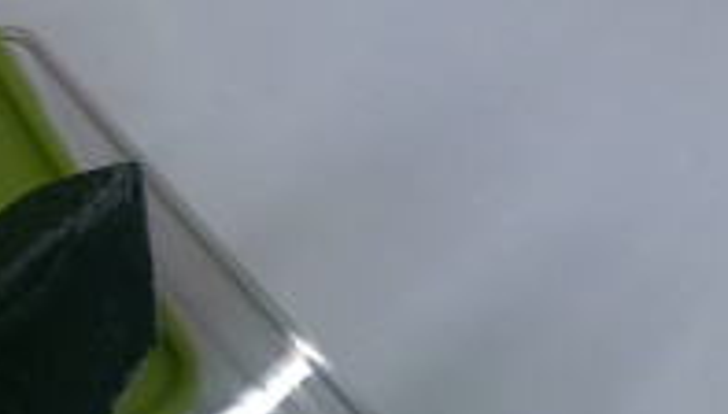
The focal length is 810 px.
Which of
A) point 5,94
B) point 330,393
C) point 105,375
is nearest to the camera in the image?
point 105,375

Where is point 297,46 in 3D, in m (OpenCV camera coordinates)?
(-0.024, -0.060, 0.301)

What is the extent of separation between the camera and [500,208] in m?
0.26

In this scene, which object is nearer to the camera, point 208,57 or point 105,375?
point 105,375

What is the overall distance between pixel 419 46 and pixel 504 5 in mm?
41

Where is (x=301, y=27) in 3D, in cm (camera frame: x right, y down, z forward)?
(-2.3, -6.8, 30.5)

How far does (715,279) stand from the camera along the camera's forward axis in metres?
0.25

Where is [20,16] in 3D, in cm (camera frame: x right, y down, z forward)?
(-12.7, -7.1, 30.9)

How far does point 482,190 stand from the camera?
266 mm

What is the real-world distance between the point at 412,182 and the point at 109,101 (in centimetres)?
10.9

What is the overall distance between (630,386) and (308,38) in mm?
167

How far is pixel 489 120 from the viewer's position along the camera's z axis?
11.07 inches

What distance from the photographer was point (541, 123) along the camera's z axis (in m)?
0.28

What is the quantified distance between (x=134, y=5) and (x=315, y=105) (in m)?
0.09

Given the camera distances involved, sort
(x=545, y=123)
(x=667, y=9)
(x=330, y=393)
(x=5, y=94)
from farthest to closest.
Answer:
(x=667, y=9) > (x=545, y=123) > (x=330, y=393) > (x=5, y=94)

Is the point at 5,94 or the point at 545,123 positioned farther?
the point at 545,123

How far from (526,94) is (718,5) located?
0.10 m

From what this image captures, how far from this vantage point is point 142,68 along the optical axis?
11.63 inches

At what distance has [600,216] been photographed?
0.853 feet

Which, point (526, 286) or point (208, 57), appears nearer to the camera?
point (526, 286)

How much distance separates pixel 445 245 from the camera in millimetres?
256

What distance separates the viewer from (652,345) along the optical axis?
23.7 cm
